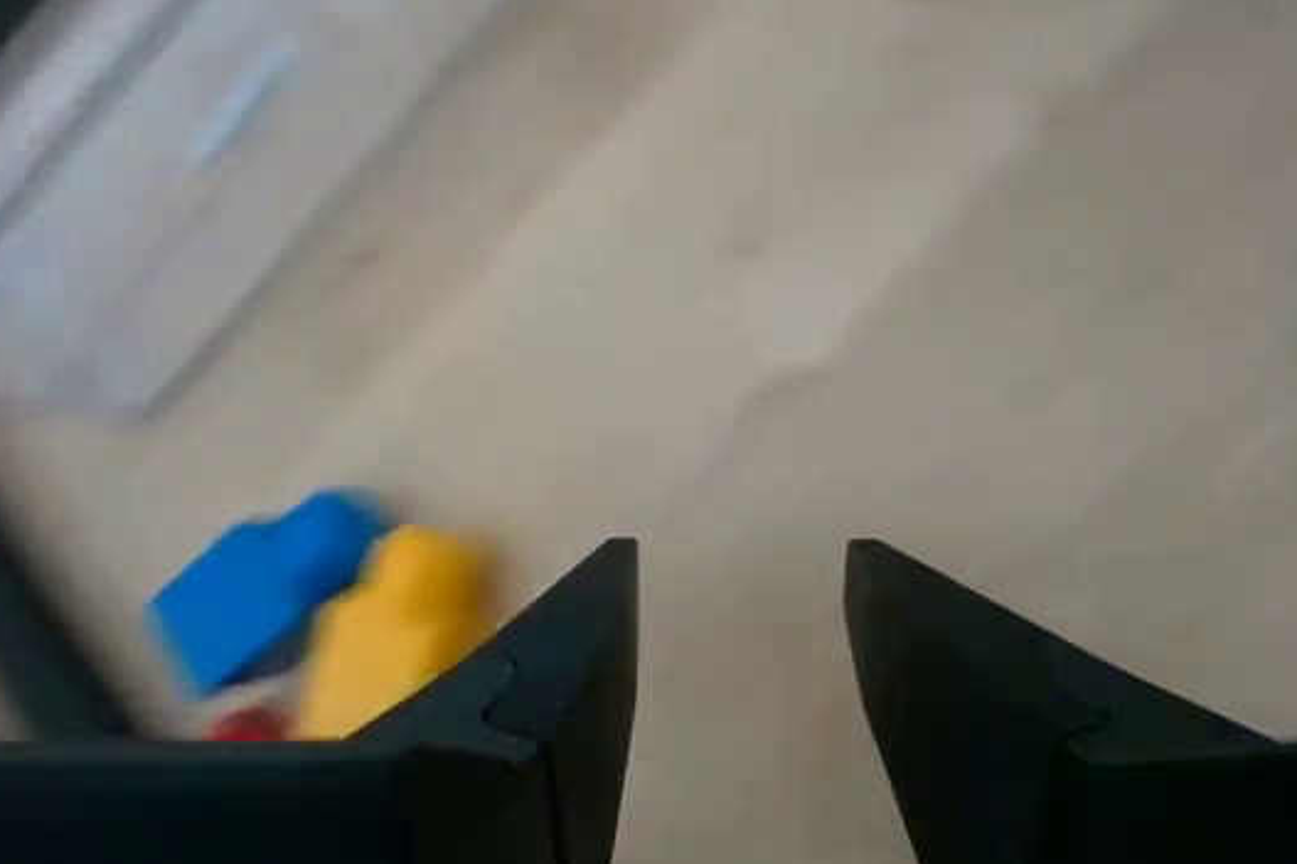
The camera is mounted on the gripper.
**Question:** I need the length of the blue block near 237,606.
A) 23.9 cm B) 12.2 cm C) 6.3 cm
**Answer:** C

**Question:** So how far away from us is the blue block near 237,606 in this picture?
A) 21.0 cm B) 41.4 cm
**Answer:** A

